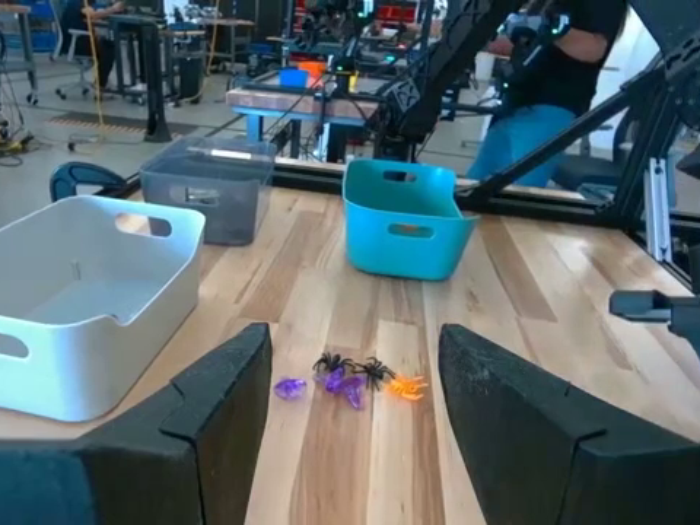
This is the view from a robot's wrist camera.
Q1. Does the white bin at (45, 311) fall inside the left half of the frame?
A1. yes

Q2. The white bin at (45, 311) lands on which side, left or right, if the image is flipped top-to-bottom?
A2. left

